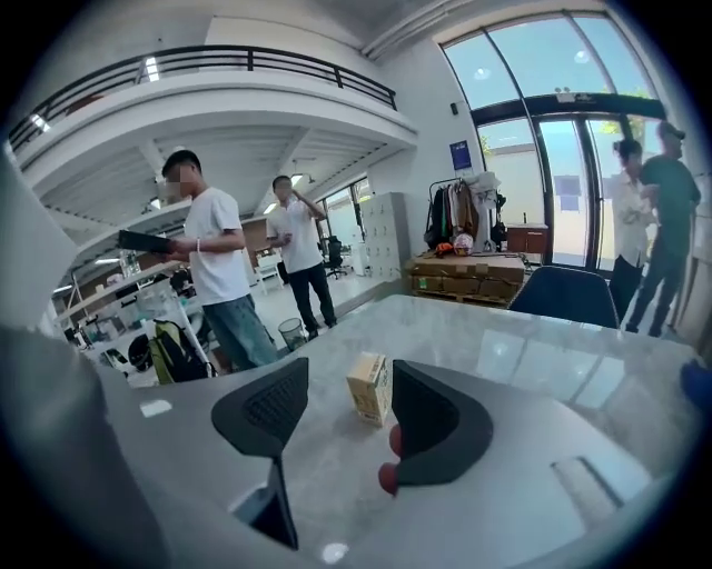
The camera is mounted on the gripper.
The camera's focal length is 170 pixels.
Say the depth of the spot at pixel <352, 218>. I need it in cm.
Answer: Roughly 448.2 cm from the viewpoint.
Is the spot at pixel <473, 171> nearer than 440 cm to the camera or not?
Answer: yes
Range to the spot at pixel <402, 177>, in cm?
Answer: About 282.0 cm from the camera.
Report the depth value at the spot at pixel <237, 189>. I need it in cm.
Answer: 299.0 cm or so.
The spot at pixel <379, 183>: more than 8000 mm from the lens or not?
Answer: no
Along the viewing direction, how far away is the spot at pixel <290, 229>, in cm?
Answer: Somewhere near 134.5 cm.
